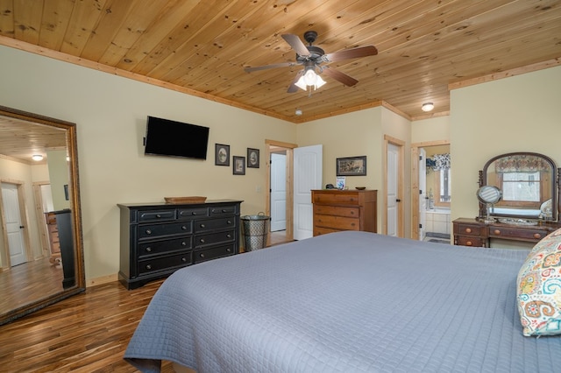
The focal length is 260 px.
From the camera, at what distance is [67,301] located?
8.48 feet

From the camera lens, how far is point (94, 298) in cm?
266

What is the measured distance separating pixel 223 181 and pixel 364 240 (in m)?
2.75

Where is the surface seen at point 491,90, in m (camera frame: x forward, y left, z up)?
(3.29, -2.65, 1.21)

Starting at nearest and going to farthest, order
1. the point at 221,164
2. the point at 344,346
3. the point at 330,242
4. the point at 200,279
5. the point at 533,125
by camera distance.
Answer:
the point at 344,346, the point at 200,279, the point at 330,242, the point at 533,125, the point at 221,164

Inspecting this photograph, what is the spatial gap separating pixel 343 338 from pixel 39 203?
312cm

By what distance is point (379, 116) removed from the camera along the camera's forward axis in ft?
14.1

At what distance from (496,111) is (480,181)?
883 mm

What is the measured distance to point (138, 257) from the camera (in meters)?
2.90

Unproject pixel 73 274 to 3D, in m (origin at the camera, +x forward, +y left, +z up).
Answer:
(2.77, 2.20, -0.93)

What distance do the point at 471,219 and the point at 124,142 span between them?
4463 millimetres

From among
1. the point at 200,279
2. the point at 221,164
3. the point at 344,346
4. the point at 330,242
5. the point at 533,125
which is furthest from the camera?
the point at 221,164

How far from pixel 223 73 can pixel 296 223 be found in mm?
3191

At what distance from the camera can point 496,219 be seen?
10.3ft

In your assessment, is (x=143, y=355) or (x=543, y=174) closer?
(x=143, y=355)

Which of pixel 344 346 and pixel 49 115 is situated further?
pixel 49 115

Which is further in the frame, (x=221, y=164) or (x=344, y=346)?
(x=221, y=164)

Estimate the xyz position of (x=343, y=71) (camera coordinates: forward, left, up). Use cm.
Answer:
(316, -76, 139)

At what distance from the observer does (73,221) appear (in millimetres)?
2781

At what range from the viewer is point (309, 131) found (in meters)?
5.35

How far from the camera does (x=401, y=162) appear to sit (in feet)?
16.4

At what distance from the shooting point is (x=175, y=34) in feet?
7.98

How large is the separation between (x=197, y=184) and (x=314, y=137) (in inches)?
99.7
